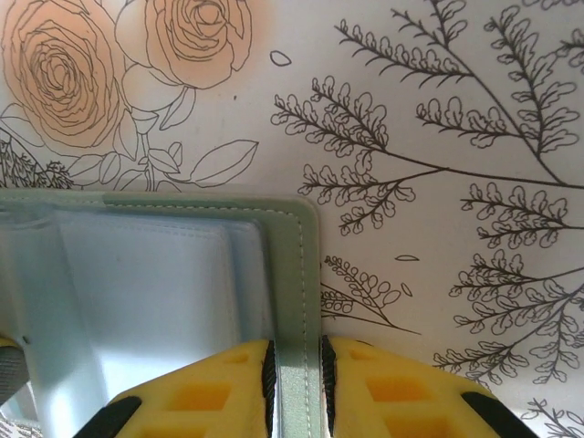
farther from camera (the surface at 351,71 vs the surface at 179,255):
the surface at 179,255
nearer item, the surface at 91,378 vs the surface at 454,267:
the surface at 454,267
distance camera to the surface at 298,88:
74 millimetres
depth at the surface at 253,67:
76 millimetres
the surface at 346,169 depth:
77 millimetres
